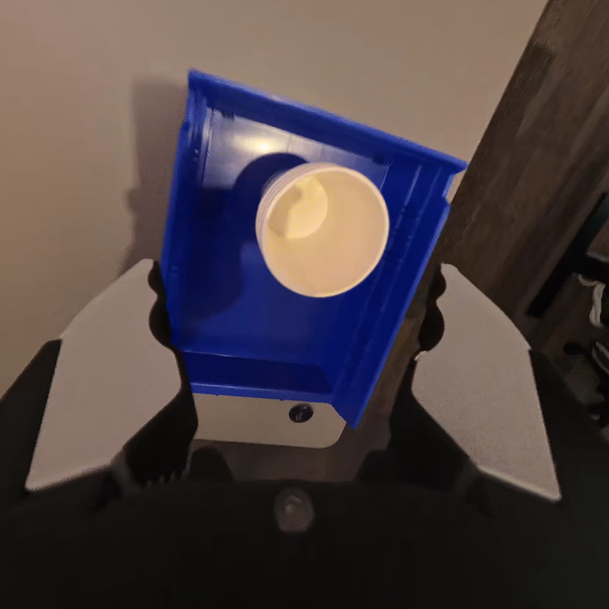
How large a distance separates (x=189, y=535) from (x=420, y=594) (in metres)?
0.031

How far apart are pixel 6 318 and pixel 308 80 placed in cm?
38.1

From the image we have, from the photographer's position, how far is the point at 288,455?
1.606m

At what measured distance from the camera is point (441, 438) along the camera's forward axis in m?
0.066

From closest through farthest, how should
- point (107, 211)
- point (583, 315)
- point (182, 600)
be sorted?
point (182, 600), point (107, 211), point (583, 315)

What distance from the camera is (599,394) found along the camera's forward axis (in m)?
1.905

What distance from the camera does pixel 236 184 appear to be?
1.038 ft

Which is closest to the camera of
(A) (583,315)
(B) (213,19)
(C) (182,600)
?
(C) (182,600)

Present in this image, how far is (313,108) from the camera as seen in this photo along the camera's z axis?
21.2cm

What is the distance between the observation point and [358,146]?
0.289m

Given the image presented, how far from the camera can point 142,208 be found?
0.310m

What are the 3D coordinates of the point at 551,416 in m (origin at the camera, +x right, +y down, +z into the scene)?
(0.050, 0.023, 0.071)

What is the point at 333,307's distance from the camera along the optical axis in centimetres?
40.8

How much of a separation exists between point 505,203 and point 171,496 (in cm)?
147.5

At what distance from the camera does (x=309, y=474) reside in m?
1.610

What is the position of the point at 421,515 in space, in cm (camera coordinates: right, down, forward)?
(1.7, 3.1, 5.2)

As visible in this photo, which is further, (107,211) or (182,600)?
(107,211)

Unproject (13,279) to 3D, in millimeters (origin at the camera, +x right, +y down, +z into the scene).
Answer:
(-286, -25, 315)

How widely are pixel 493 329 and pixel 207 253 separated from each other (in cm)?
30.0

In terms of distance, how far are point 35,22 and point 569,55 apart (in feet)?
4.782

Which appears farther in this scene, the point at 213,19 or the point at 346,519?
the point at 213,19

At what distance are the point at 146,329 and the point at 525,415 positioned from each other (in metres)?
0.090

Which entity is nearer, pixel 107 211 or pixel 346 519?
pixel 346 519
